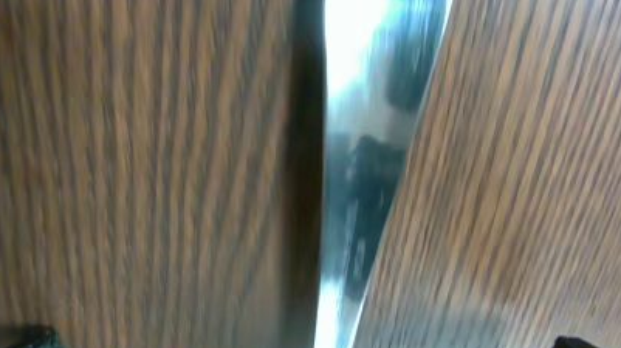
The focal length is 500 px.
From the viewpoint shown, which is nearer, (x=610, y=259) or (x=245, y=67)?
(x=245, y=67)

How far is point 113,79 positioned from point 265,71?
2.4 cm

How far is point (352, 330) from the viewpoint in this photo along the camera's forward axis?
0.102 metres

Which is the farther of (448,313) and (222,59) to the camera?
(448,313)

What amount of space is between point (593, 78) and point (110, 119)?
8.1 centimetres

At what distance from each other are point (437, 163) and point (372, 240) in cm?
1.9

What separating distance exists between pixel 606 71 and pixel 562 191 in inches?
0.88

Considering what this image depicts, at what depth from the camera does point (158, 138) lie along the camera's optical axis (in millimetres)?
83

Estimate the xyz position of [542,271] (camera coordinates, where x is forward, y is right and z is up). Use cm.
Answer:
(10.0, 4.6, -1.9)

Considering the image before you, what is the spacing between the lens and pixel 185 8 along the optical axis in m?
0.075

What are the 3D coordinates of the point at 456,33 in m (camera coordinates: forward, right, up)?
(0.080, 0.023, 0.022)

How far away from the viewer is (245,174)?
8.7cm

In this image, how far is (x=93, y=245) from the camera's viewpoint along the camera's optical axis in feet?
0.294

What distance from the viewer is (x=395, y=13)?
7.7 centimetres

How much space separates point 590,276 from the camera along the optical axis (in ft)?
0.335

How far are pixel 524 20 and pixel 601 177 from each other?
34mm

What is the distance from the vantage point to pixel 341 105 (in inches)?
3.24

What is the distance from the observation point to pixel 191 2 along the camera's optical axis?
75 millimetres

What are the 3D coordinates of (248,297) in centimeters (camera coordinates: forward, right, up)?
(9.7, -1.2, -2.4)

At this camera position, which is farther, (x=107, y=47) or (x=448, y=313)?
(x=448, y=313)
